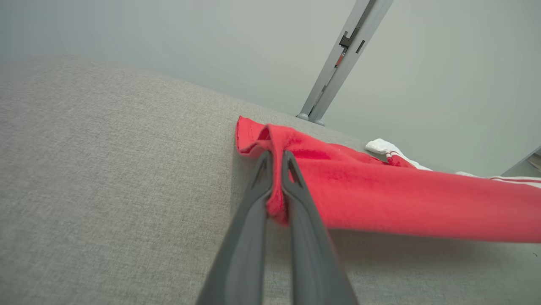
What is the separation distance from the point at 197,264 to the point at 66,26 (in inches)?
27.98

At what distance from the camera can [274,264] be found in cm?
15.6

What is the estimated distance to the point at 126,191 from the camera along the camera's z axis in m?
0.158

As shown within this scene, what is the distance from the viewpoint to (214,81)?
0.601 m

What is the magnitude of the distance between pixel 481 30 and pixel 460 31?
0.201 ft

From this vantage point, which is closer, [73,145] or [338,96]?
[73,145]

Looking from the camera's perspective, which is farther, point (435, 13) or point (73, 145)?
point (435, 13)

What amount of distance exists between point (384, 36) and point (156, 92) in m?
0.565

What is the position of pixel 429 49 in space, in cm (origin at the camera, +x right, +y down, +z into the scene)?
(43.6, -26.5, 55.2)

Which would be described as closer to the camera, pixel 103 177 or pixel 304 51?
pixel 103 177

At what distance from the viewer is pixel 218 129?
25.4 cm

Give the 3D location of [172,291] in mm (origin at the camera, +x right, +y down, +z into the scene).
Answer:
(-61, 90, 124)

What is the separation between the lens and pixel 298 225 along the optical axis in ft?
0.225

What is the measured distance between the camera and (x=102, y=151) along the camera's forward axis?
0.581ft

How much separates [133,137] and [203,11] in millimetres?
431

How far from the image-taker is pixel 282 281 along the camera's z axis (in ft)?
0.490

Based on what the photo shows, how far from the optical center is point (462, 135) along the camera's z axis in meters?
0.738

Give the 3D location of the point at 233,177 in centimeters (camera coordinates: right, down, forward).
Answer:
(-3.6, 3.1, 20.5)

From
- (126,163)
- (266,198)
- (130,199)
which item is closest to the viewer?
(266,198)

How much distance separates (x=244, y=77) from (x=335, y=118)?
0.326 metres

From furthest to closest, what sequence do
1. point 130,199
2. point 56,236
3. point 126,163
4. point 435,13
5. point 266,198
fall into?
1. point 435,13
2. point 126,163
3. point 130,199
4. point 56,236
5. point 266,198

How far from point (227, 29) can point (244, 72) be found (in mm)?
115

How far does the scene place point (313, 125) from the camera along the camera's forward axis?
1.188ft
